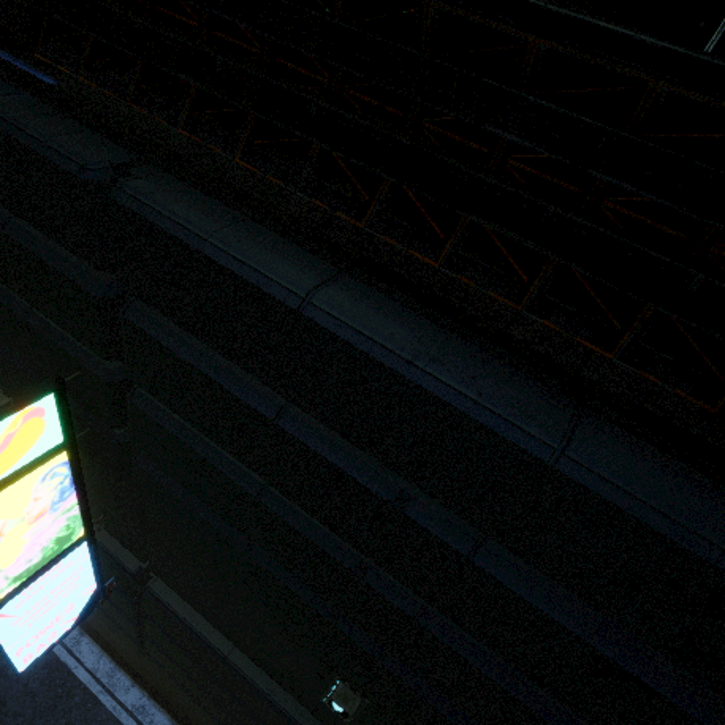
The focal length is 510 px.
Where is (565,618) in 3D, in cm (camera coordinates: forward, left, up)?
(289, -114, -145)

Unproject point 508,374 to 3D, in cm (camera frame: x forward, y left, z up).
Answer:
(274, -76, -7)

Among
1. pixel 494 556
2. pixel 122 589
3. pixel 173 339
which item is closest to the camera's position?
pixel 494 556

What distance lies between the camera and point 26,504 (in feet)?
15.9

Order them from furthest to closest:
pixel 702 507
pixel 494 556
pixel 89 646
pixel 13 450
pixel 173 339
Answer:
pixel 89 646
pixel 13 450
pixel 173 339
pixel 494 556
pixel 702 507

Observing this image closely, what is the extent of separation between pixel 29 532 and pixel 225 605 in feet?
7.98

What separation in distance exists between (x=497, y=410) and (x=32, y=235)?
13.1 ft

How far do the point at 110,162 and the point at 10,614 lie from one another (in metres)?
5.46

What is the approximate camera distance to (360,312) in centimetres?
281

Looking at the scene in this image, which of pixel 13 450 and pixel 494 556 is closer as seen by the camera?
pixel 494 556

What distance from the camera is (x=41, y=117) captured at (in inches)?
141

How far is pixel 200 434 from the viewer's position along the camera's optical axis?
421cm

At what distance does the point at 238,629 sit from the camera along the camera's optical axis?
6224mm

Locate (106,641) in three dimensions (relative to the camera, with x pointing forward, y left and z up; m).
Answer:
(11.23, 6.07, -6.63)

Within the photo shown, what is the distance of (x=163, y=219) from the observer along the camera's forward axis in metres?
3.10

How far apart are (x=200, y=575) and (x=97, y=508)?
83.2 inches

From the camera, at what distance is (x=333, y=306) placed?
9.15ft

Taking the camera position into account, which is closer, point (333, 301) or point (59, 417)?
point (333, 301)

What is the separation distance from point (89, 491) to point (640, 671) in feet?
22.0

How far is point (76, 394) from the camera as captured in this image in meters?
4.94

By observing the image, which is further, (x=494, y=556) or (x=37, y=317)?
(x=37, y=317)

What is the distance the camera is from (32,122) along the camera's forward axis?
3.50m

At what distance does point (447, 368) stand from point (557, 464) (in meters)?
0.69
